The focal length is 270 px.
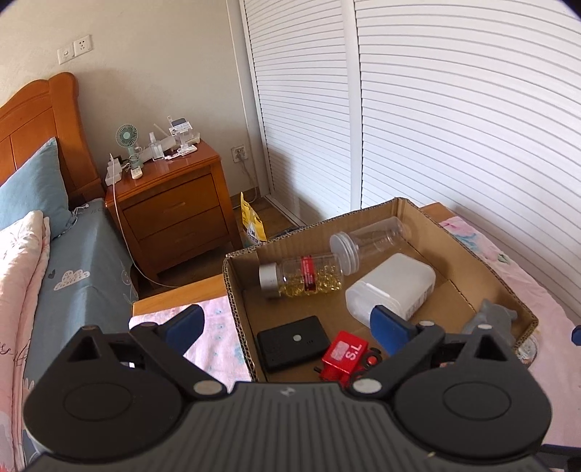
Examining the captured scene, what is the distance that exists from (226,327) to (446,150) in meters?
0.529

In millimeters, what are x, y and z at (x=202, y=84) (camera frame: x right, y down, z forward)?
(-414, -769, 1102)

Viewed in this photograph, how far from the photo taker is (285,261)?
0.301 m

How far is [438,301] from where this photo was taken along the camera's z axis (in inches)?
10.79

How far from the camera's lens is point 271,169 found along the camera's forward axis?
1.458 metres

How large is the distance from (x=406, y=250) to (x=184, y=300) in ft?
1.025

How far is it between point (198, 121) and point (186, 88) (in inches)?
7.27

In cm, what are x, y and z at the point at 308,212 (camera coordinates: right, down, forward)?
(9.4, -14.7, 126.4)

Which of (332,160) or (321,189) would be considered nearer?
(332,160)

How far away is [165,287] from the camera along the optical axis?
3.599 ft

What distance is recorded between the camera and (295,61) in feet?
2.667

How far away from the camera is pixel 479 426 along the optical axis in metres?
0.038

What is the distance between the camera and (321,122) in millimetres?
864

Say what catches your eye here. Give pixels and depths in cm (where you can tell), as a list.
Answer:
- red toy train (347, 358): 21.4 cm
- bed (73, 276): 55.6 cm
- wooden nightstand (174, 207): 97.0 cm
- white container (392, 287): 24.7 cm
- capsule bottle (303, 276): 28.8 cm
- clear empty jar (370, 241)

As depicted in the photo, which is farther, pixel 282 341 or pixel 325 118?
pixel 325 118

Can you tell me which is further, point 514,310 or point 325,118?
point 325,118

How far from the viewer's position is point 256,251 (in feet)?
1.019

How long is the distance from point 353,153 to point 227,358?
667 millimetres
